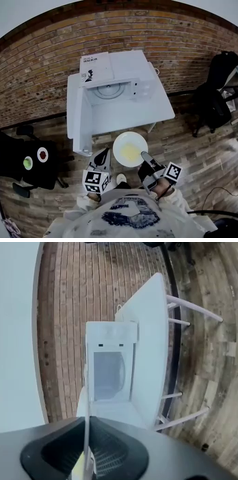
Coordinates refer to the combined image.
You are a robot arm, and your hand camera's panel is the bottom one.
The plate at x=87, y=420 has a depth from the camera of 3.6 in.
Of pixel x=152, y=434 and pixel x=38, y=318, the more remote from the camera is pixel x=38, y=318.
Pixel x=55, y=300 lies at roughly 28.1 in from the camera.
